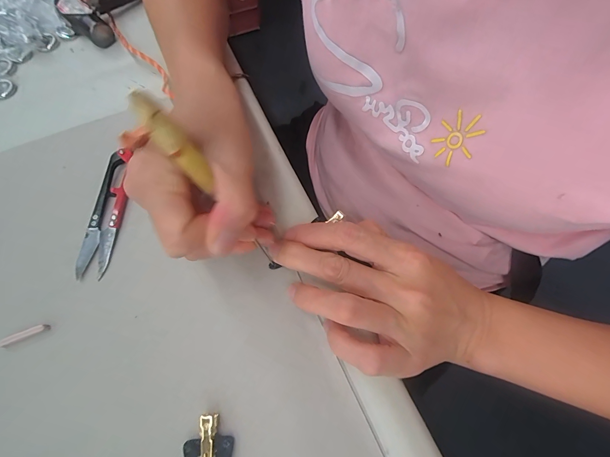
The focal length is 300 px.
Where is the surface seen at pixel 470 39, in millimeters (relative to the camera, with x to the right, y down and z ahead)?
(83, -95, 153)

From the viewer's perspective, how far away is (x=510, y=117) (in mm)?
159

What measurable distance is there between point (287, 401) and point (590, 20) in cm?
23.0

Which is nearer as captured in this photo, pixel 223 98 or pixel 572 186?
pixel 572 186

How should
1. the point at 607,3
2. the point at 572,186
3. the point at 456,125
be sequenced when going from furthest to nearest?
the point at 456,125 > the point at 572,186 > the point at 607,3

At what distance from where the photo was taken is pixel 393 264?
0.18 m

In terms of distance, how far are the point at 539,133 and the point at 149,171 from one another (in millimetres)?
197

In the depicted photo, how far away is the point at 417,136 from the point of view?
0.685ft

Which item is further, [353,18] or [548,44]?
[353,18]

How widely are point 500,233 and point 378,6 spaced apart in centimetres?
22.0

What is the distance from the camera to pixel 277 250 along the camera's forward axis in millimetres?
205

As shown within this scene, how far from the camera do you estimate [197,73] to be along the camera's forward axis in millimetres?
204

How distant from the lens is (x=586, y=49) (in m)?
0.13

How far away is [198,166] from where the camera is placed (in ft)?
0.53

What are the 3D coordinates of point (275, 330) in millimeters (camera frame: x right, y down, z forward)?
(-18, 65, 192)

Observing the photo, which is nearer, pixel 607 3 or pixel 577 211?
pixel 607 3

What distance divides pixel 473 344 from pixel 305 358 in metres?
0.12

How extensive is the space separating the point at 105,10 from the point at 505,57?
39.7 cm

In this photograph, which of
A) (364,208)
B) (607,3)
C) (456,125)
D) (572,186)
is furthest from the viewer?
(364,208)

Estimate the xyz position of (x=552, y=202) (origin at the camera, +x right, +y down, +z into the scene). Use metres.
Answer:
(0.133, -0.014, 0.165)

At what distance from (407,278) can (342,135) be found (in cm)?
20.7

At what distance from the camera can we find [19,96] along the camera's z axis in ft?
0.96

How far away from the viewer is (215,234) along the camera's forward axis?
6.37 inches
